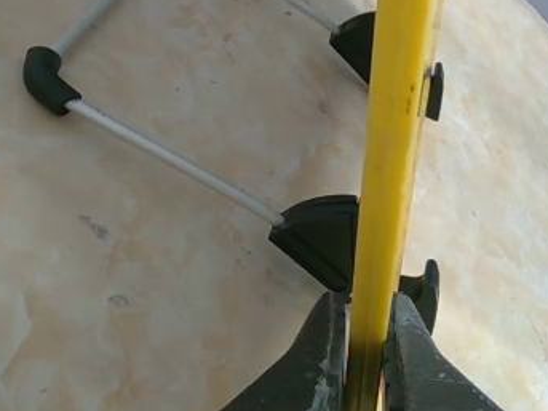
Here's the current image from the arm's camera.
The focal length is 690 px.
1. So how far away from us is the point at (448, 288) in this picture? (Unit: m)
Around 0.328m.
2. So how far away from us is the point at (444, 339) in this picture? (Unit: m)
Around 0.304m.
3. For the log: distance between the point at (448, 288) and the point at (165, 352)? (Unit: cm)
Around 16.0cm.
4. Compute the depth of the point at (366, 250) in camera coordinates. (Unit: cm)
Around 10.1cm.
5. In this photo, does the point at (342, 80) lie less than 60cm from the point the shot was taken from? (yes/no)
Yes.
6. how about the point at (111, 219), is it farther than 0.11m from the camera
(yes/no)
Yes.
